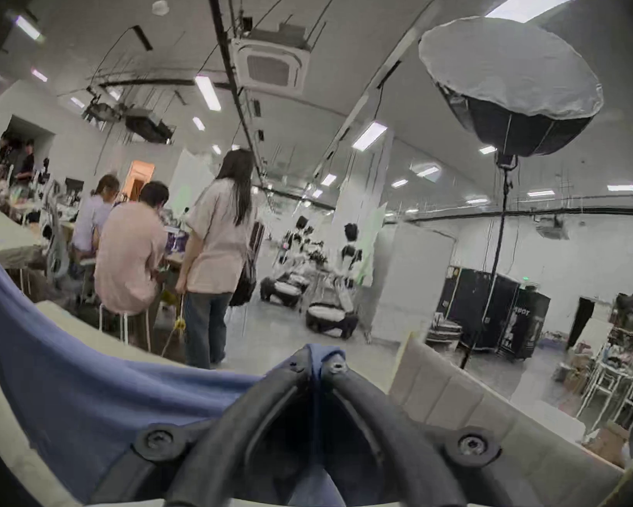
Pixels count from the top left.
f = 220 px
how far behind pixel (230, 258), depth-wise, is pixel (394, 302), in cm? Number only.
173.0
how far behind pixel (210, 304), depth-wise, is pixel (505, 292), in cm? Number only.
147.4
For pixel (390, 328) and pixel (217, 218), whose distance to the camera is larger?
pixel (390, 328)
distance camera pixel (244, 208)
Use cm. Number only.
116.3
